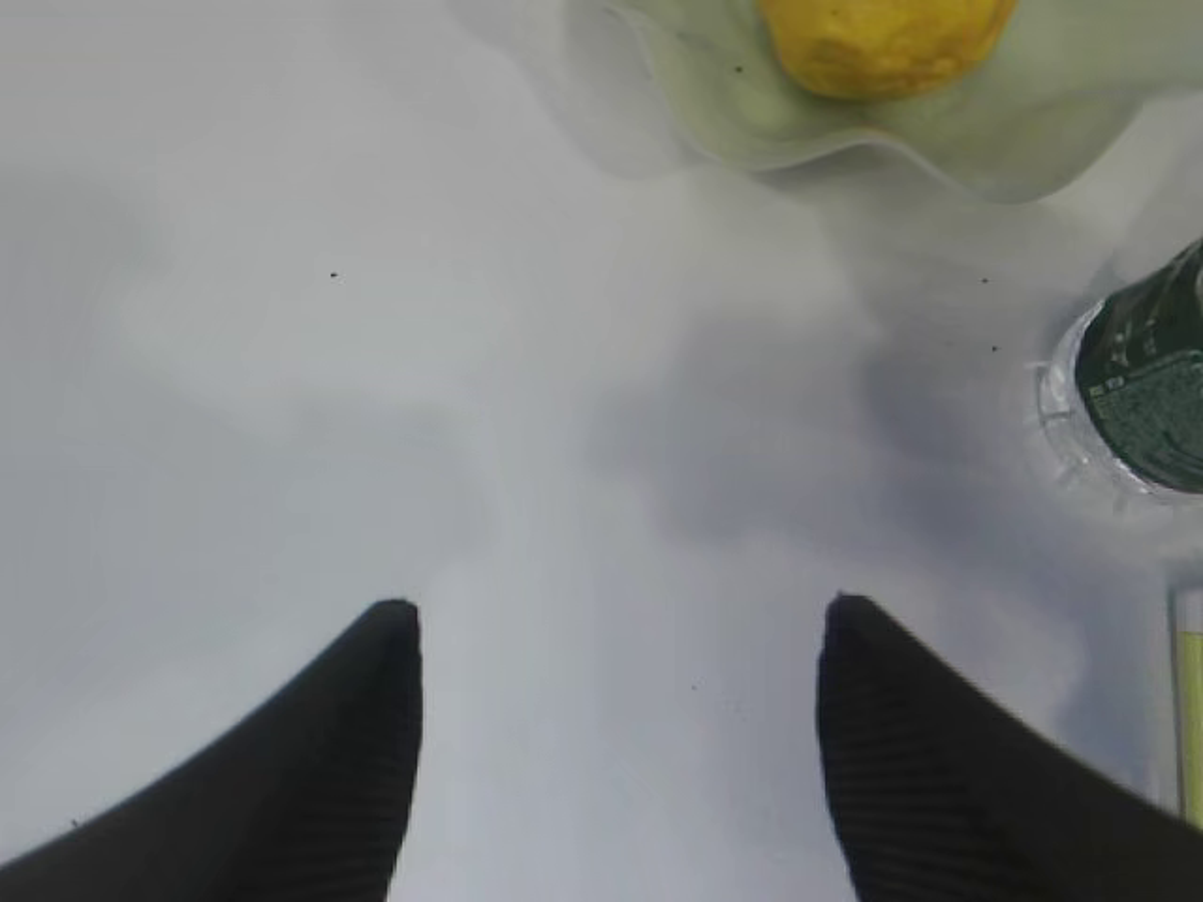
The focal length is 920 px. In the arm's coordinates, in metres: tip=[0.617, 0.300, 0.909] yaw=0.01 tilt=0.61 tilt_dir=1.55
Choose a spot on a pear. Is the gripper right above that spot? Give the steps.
Pear: pixel (874, 38)
Going straight down, the gripper lands at: (601, 658)
Error right in the picture ≈ 0.071 m
Error up in the picture ≈ 0.161 m
Picture right, in the arm's axes = (cos(yaw), sin(yaw)) = (cos(0.01), sin(0.01)) = (1.000, 0.010)
Picture up, in the arm's axes = (-sin(yaw), cos(yaw)) = (-0.010, 1.000)
Move = error right * picture right + error up * picture up = 0.071 * (1.000, 0.010) + 0.161 * (-0.010, 1.000) = (0.069, 0.162) m
New position = tip + move = (0.617, 0.300) + (0.069, 0.162) = (0.686, 0.462) m
Distance to move = sqrt(0.069^2 + 0.162^2) = 0.176 m
Lined up (within 0.02 m)? 0.176 >= 0.02, so no
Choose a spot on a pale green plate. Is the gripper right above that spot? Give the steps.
Pale green plate: pixel (1051, 130)
Going straight down, the gripper lands at: (601, 658)
Error right in the picture ≈ 0.118 m
Error up in the picture ≈ 0.139 m
Picture right, in the arm's axes = (cos(yaw), sin(yaw)) = (cos(0.01), sin(0.01)) = (1.000, 0.010)
Picture up, in the arm's axes = (-sin(yaw), cos(yaw)) = (-0.010, 1.000)
Move = error right * picture right + error up * picture up = 0.118 * (1.000, 0.010) + 0.139 * (-0.010, 1.000) = (0.117, 0.140) m
New position = tip + move = (0.617, 0.300) + (0.117, 0.140) = (0.734, 0.440) m
Distance to move = sqrt(0.117^2 + 0.140^2) = 0.182 m
Lined up (within 0.02 m)? 0.182 >= 0.02, so no
